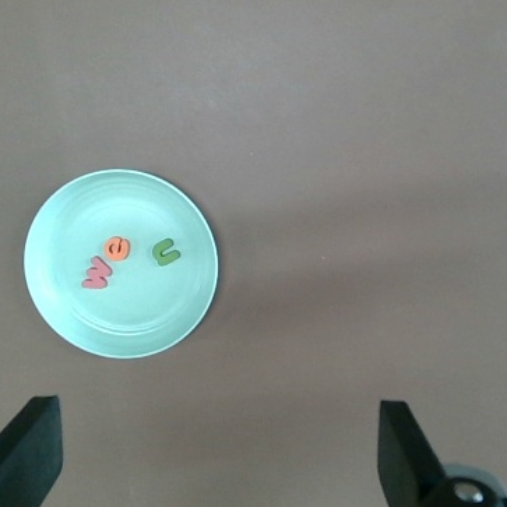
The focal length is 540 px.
Would you say the blue plate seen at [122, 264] is left or right of the gripper? Left.
How far forward must the end effector still travel before its fingertips come level with the blue plate (millimetres)? 410 mm.
